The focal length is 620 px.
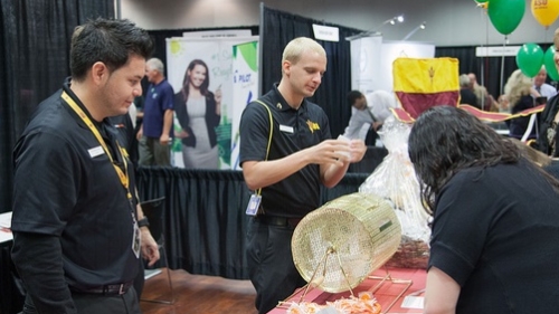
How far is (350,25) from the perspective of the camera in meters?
11.5

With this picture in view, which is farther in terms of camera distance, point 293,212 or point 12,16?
point 12,16

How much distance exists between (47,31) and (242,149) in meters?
2.19

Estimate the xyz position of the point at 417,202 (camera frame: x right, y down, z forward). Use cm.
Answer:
(58, 19, 262)

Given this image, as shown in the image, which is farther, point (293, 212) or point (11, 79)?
point (11, 79)

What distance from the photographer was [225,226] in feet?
15.4

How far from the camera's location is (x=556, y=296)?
1191 mm

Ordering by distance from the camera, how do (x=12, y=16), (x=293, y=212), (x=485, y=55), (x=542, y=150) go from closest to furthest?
(x=293, y=212) → (x=542, y=150) → (x=12, y=16) → (x=485, y=55)

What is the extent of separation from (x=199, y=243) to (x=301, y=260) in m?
2.91

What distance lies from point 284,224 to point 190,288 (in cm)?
257

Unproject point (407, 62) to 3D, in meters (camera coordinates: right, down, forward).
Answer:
(1.04, -0.77, 5.07)

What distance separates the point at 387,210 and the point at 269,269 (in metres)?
0.54

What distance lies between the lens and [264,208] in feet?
8.01

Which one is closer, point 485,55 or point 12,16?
point 12,16

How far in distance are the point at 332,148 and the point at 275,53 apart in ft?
12.2

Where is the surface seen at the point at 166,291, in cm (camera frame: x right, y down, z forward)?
(-86, 101, 473)

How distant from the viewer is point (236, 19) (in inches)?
491

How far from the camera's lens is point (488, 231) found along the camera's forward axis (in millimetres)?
1181

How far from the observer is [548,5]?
7619mm

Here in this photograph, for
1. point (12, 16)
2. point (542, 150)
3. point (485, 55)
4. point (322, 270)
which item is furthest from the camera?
point (485, 55)

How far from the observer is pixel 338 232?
1.99 meters

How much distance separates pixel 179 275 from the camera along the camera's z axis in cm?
512

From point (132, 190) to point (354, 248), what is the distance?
727 millimetres
